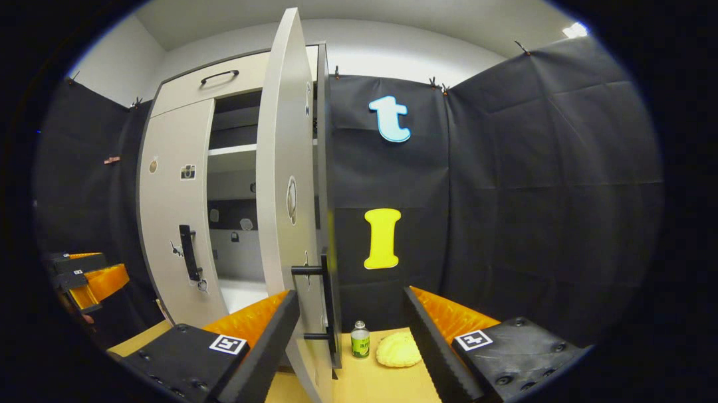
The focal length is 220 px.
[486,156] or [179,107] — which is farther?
[486,156]

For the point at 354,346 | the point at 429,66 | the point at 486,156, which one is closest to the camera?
the point at 354,346

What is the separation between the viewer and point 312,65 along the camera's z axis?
17.1cm

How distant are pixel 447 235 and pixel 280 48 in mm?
458

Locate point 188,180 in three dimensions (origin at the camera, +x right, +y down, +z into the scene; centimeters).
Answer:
(-16.2, -2.1, 15.5)

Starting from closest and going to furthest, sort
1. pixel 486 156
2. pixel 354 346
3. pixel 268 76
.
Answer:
pixel 268 76 → pixel 354 346 → pixel 486 156

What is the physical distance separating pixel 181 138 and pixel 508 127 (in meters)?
0.48

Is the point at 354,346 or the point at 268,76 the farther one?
the point at 354,346

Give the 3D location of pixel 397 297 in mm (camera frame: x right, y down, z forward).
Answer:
(84, 231, 410)

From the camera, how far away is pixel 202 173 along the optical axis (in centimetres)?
15.7

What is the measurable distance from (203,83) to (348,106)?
0.31 metres

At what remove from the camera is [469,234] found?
383 millimetres

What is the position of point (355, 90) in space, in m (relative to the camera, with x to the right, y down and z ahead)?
(-0.005, -0.283, 0.421)

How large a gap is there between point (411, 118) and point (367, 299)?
0.46 metres

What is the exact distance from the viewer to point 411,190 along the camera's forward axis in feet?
1.39

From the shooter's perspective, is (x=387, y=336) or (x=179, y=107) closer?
(x=179, y=107)

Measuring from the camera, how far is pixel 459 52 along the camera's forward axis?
0.59m

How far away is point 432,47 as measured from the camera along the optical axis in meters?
0.54

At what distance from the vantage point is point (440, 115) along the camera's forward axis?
454 millimetres

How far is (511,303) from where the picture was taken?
25.8 cm

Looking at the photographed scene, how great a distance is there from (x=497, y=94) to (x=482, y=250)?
13.58 inches

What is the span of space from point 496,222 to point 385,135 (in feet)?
0.96

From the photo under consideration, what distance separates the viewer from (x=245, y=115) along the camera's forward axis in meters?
0.23
